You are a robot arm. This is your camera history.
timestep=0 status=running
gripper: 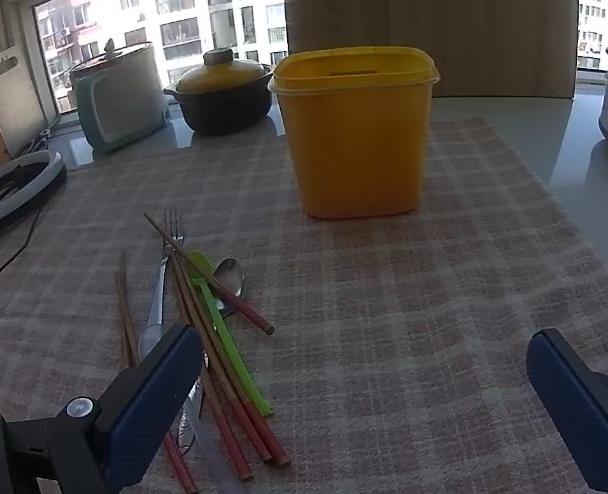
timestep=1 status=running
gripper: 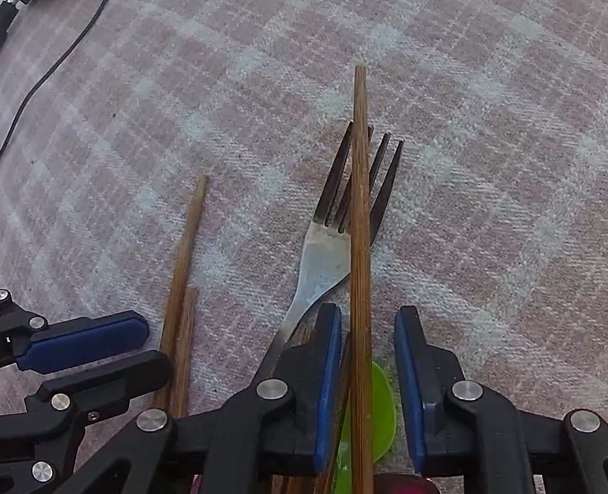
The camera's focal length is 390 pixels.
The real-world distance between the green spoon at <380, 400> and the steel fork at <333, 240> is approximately 59 millimetres.
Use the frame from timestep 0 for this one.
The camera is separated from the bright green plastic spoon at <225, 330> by 283 millimetres.
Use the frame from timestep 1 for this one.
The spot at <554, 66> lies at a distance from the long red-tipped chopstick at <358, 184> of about 96 millimetres.
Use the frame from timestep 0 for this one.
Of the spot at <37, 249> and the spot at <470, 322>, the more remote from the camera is the spot at <37, 249>.
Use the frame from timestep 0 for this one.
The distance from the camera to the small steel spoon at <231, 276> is 324 millimetres.
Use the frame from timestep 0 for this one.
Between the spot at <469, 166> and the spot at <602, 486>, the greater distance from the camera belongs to the spot at <469, 166>.
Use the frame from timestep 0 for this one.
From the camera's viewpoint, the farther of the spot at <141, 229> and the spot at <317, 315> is the spot at <141, 229>.
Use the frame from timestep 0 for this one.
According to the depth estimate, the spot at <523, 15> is 528 millimetres from the camera.
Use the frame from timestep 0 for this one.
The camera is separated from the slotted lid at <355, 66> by 372 millimetres.
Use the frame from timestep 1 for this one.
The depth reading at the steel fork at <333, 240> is 141 millimetres.
